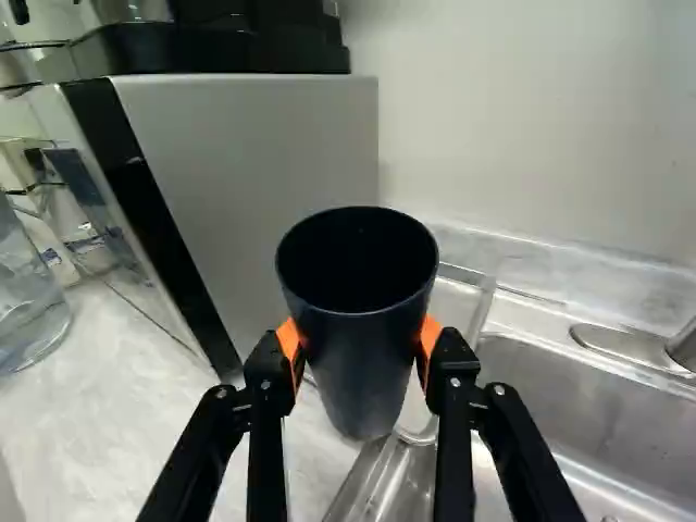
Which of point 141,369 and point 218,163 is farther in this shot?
point 141,369

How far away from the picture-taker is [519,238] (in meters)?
0.437

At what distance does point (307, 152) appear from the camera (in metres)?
0.310

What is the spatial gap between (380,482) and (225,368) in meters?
0.201

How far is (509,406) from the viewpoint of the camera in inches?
4.37

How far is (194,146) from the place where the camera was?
203 mm

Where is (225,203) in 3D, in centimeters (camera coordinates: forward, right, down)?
(23.9, -12.3, -6.3)

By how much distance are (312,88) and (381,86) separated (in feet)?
0.722

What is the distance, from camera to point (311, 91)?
0.949ft

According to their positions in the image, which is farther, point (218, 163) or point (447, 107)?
point (447, 107)

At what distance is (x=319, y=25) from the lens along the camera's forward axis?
1.020ft

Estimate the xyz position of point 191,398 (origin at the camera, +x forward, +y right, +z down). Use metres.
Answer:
(0.319, -0.207, 0.157)

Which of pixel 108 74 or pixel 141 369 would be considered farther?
pixel 141 369

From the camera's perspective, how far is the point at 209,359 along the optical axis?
276mm

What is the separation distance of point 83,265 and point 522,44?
856 mm

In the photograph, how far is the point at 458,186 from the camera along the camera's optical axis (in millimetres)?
466

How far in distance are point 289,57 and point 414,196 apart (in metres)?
0.312

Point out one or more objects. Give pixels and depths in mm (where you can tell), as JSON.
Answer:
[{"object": "clear tray", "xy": [483, 309]}, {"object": "dark cup", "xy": [364, 375], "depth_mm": 129}, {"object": "near-black tapered cup", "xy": [364, 353], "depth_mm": 114}]
